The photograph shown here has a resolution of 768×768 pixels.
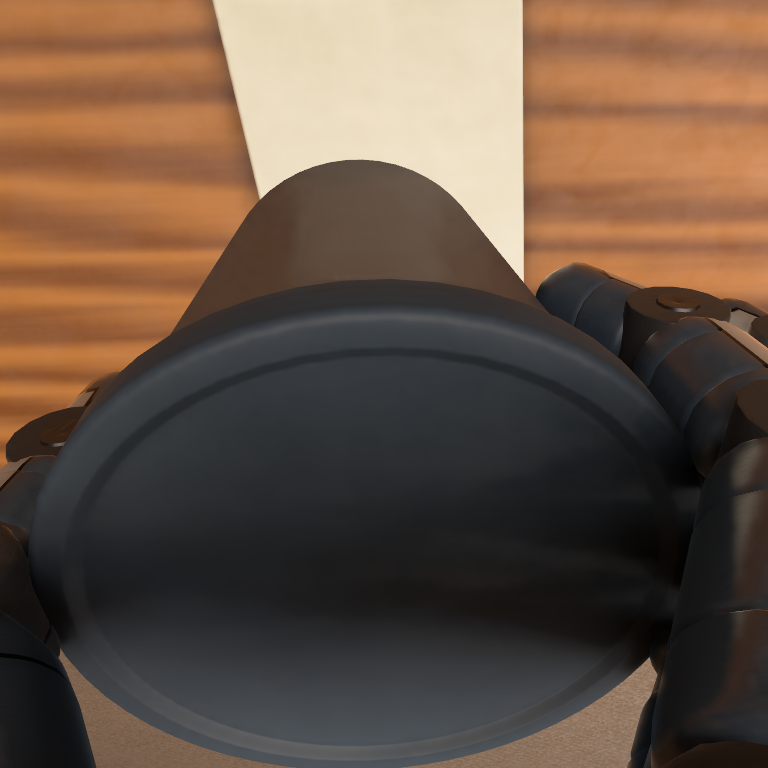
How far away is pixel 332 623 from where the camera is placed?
0.333 ft

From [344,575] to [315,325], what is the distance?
45 millimetres

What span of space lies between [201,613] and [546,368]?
6.7cm

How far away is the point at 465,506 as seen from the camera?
8.9 centimetres

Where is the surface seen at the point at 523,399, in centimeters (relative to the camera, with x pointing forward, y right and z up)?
(7.9, 1.8, -0.2)

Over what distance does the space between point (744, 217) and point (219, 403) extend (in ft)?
1.573

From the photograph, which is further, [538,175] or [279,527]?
[538,175]

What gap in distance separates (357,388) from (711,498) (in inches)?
1.65

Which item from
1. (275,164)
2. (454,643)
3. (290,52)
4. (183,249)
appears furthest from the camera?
(183,249)

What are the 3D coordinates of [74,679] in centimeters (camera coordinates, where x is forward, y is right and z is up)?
(200.2, -101.0, -96.5)

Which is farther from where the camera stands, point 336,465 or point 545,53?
point 545,53

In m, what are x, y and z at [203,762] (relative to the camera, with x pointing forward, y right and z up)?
(2.302, -0.678, -1.421)

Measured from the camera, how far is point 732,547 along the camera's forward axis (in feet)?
0.186

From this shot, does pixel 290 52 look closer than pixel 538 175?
Yes

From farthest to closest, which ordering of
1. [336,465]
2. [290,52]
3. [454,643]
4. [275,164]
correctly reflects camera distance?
[275,164], [290,52], [454,643], [336,465]

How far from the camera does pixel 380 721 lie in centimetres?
11.8

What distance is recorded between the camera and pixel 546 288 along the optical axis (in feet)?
0.391

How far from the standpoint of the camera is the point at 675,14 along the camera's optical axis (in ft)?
1.231

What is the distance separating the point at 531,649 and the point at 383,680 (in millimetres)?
27

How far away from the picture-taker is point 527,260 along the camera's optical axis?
0.460 m

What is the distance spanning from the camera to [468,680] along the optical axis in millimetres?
113

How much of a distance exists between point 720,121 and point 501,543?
42.6 centimetres

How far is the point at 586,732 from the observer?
2.228 metres
